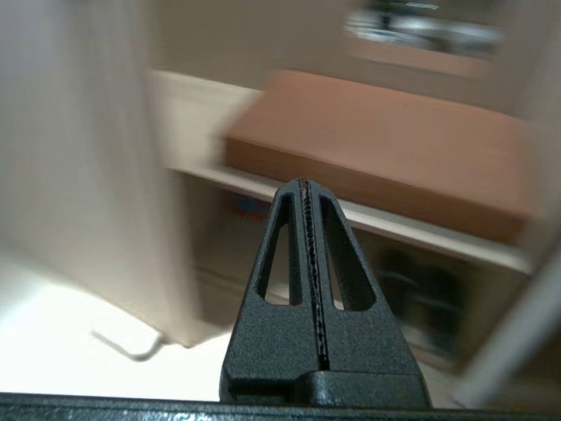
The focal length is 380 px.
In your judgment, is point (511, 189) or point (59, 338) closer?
point (511, 189)

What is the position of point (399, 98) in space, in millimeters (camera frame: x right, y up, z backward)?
(304, 288, -980)

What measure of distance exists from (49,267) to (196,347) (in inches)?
21.15

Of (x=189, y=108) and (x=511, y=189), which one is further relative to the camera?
(x=189, y=108)

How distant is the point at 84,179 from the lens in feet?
2.376

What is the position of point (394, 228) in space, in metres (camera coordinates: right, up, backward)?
(0.226, -0.037, -0.764)

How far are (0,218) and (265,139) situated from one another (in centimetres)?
85.4

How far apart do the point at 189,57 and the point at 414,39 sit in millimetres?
685

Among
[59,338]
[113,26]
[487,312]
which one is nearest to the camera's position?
[113,26]

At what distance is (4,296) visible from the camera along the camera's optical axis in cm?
107.4

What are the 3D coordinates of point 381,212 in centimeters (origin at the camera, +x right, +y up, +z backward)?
(20.9, -0.5, -79.2)

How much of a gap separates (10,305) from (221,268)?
2.045 ft

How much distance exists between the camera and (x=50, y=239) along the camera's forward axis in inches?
38.70

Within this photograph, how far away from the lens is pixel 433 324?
954mm

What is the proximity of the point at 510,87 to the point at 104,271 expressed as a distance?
1.115 metres

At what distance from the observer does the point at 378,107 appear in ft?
3.089

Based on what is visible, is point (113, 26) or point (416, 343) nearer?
point (113, 26)

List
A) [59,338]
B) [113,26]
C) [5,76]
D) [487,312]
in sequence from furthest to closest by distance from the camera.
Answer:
[59,338] > [487,312] > [5,76] > [113,26]

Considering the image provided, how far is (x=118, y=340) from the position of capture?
0.983 m

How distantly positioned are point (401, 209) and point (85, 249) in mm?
751

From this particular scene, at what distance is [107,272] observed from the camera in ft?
3.039

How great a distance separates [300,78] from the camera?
104.2 centimetres

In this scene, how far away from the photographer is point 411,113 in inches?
36.58
